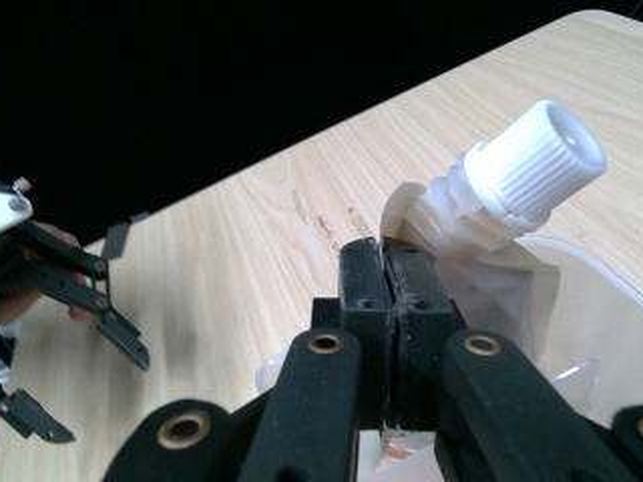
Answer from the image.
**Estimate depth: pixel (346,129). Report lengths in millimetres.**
414 millimetres

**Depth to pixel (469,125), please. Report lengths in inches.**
14.3 inches

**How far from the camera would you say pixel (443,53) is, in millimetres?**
937 millimetres

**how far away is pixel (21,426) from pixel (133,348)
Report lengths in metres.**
0.063 metres

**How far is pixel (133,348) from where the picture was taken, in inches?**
10.2 inches

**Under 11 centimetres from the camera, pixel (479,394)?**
yep

